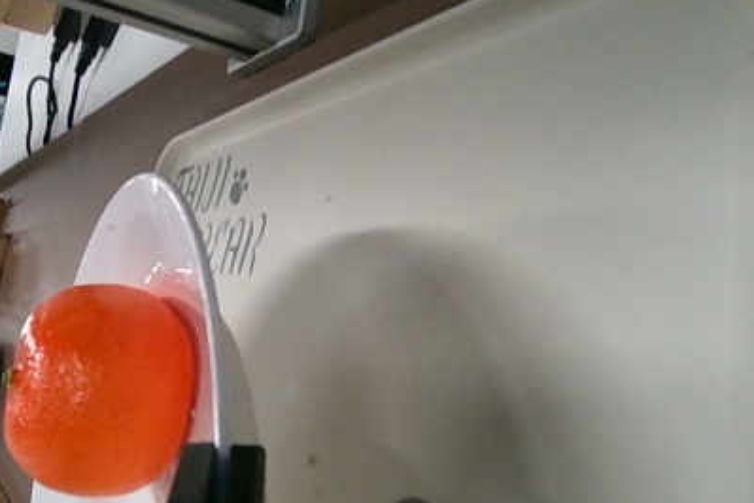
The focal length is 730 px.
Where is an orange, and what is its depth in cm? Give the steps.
Location: (101, 399)
Edges: (83, 494), (118, 287)
Size in pixels = sqrt((118 - 83)^2 + (494 - 287)^2) = 210 px
Physical size ≈ 6.6 cm
Depth = focal length * physical size / size in pixels = 730 * 6.6 / 210 = 22.9 cm
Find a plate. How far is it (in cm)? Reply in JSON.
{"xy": [146, 244], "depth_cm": 26.5}
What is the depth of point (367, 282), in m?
0.27
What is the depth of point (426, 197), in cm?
24.6
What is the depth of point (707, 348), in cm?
15.5
